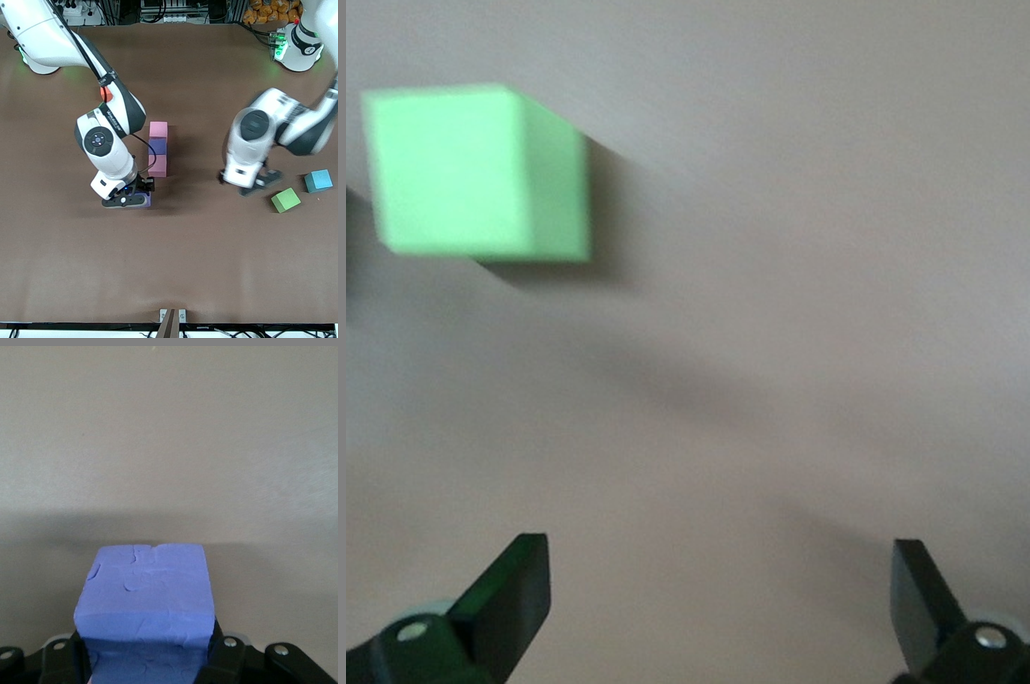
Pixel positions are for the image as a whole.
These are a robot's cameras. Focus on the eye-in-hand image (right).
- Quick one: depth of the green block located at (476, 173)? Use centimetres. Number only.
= 21.7
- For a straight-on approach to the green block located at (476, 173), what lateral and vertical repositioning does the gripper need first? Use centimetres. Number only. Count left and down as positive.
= (9.5, -12.2)
